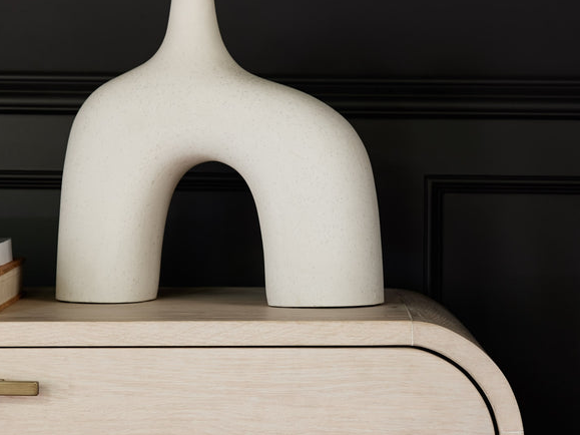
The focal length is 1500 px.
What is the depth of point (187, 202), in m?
1.692
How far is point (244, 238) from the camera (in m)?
1.689
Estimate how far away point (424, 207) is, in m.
1.680
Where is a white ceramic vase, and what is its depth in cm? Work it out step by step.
Position in the image: (228, 132)
Edges: (72, 125), (378, 224)
Size in pixels = sqrt((378 - 72)^2 + (224 - 125)^2) = 322 px
Real size: about 29.3 cm
Depth = focal length * real size / size in pixels = 1500 * 29.3 / 322 = 136.5 cm
